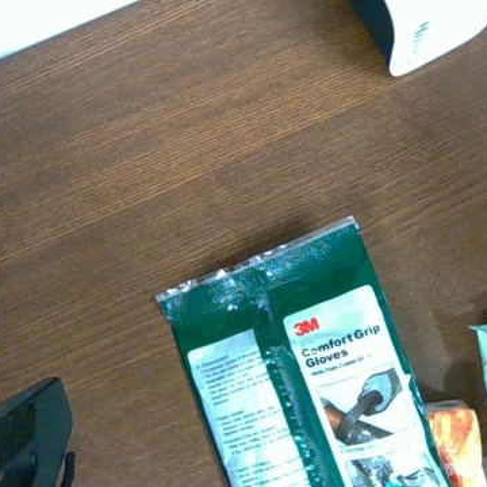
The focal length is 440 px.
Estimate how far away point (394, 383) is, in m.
0.26
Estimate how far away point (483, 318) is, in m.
0.30
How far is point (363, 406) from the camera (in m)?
0.26
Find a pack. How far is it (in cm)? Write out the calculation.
Pixel: (295, 360)
Endpoints: (208, 422), (401, 350)
Apparent span = √((401 − 208)² + (422 − 350)²) = 206 px
Real span ≈ 13.1 cm
Distance from the camera = focal length × real span / apparent span = 440 × 13.1 / 206 = 28.0 cm
